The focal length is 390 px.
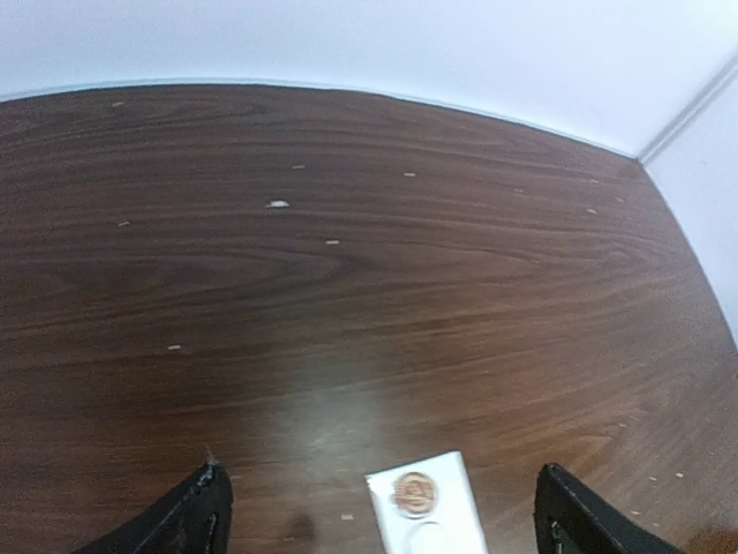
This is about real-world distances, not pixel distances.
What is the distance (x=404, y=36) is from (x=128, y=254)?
0.38 m

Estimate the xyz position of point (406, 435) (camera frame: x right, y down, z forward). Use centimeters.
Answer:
(1.9, 9.8, 24.8)

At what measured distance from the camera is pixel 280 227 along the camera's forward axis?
293mm

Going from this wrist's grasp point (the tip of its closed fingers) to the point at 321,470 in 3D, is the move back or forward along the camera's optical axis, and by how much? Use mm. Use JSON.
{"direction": "forward", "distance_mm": 126}

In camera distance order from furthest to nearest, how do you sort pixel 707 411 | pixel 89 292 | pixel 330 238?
pixel 707 411, pixel 330 238, pixel 89 292

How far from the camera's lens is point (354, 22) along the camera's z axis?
0.36 m

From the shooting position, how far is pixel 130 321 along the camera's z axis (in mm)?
220

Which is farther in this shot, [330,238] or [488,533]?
[330,238]

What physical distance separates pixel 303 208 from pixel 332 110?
5.76 inches

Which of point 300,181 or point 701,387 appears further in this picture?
point 701,387

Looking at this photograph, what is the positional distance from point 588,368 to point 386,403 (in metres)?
0.21

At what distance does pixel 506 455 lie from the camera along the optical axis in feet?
0.87

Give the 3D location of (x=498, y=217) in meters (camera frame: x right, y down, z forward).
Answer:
(0.126, -0.075, 0.388)

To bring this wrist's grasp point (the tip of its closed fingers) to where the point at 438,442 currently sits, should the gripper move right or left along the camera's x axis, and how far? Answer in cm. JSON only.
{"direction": "right", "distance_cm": 4.1}

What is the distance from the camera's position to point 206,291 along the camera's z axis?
0.25 m

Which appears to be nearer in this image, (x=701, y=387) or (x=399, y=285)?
(x=399, y=285)

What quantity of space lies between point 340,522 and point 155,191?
0.28m

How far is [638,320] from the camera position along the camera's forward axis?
39.9 cm

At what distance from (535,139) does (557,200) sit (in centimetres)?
12.7

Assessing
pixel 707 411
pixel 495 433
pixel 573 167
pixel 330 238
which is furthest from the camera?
pixel 573 167

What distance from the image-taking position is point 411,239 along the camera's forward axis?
33.1 centimetres

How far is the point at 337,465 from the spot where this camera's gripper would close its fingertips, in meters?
0.14

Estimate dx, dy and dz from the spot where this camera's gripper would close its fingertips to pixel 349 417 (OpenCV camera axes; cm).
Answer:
(-2.0, 3.0, 14.9)

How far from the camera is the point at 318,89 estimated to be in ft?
1.30

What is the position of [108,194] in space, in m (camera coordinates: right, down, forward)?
(-0.216, -0.076, 0.254)

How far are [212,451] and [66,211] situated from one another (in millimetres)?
218

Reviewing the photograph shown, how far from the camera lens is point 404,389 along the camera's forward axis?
26.4 centimetres
